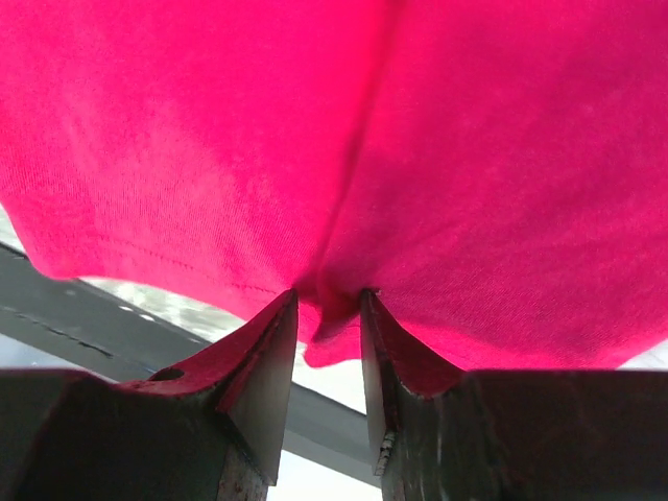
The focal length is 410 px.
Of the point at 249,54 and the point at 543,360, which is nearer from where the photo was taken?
the point at 249,54

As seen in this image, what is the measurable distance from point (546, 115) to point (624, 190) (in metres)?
0.04

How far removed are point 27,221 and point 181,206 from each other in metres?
0.07

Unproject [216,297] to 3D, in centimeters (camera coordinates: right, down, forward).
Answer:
(-5.4, 2.1, 17.5)

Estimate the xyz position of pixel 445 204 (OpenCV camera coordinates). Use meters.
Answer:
(0.033, -0.014, 0.133)

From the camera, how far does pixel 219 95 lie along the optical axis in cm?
11.7

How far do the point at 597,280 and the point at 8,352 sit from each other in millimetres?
384

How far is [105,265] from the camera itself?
0.18 m

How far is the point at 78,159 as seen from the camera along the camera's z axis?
141 millimetres

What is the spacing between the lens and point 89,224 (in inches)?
6.40

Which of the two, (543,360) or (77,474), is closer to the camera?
(77,474)

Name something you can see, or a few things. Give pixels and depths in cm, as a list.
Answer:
- red cloth [313, 125]: 11.9 cm

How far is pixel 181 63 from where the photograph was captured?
0.11 m

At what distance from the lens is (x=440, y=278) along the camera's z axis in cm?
14.9

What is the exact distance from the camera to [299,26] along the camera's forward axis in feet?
0.33

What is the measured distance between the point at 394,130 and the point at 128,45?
0.248ft

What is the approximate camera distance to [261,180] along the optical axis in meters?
0.13

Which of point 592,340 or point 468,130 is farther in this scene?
point 592,340
